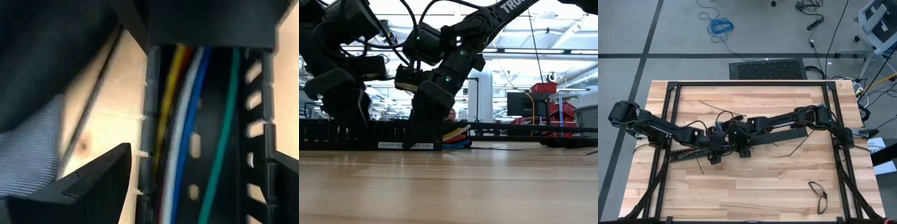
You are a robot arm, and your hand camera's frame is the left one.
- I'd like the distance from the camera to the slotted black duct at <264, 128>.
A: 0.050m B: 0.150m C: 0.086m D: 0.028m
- C: 0.086m
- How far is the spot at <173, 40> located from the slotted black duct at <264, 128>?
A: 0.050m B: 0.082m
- A: 0.050m
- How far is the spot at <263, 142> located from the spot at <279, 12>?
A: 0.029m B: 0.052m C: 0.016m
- B: 0.052m
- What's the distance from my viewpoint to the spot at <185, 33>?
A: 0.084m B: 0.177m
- A: 0.084m
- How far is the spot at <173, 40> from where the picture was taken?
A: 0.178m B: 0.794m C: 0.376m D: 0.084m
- D: 0.084m
